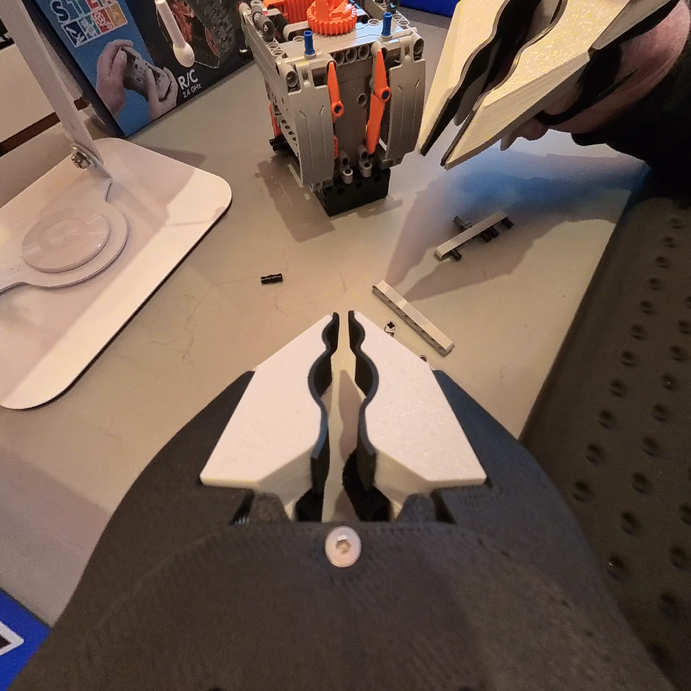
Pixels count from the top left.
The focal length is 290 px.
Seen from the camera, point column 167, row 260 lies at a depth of 22 cm.
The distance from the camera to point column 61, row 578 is 15 cm.
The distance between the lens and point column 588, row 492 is 15 cm.
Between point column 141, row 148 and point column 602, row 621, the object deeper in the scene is point column 141, row 148.
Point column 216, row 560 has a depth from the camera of 5 cm.
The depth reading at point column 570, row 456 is 15 cm.
